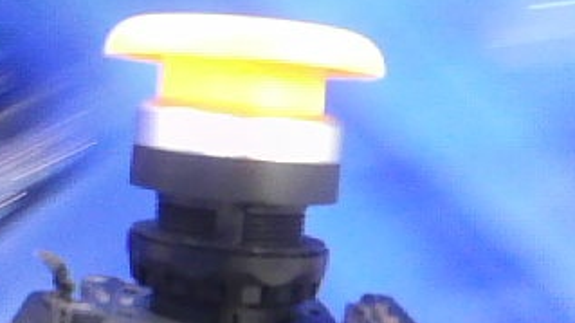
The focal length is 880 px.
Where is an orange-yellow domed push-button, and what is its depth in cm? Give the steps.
Location: (237, 65)
Endpoints: (104, 53), (381, 76)
Apparent span = √((381 − 104)² + (76 − 53)²) = 278 px
Actual span ≈ 3.3 cm
Depth = focal length × actual span ÷ apparent span = 880 × 3.3 ÷ 278 = 10.4 cm
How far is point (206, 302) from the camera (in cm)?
10.3
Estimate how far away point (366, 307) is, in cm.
10.0
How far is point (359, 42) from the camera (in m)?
0.10
